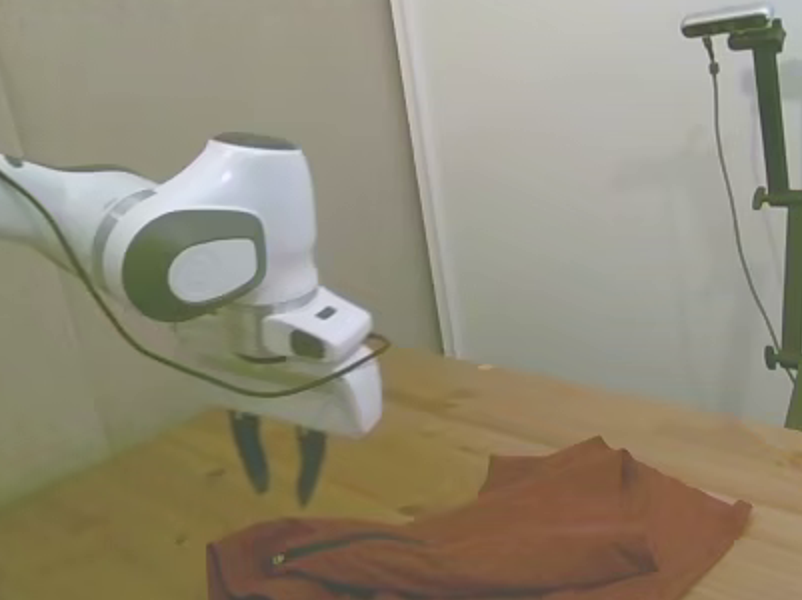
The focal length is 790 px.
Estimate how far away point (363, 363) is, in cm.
65.3
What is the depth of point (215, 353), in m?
0.700
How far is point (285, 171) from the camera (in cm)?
60.5
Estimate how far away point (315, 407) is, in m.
0.673
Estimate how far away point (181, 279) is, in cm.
54.9
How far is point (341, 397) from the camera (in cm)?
65.9
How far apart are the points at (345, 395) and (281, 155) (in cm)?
20.5
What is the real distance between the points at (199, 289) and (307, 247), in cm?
10.3
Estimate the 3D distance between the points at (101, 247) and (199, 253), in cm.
6.9
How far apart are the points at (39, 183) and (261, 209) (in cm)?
16.2
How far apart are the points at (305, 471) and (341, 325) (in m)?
0.162
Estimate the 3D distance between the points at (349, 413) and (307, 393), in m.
0.042
